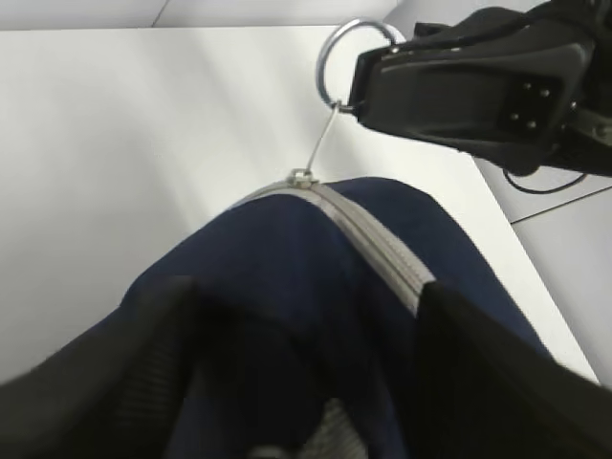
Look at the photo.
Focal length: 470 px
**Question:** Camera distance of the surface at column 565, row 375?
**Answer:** 3.1 in

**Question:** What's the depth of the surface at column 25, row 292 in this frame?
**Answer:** 10.8 in

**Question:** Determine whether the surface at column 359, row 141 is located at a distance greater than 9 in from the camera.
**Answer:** yes

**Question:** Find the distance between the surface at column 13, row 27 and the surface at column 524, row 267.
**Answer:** 24.0 in

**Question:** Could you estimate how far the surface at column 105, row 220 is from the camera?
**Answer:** 12.6 in

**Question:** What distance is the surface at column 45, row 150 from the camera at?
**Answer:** 12.4 in

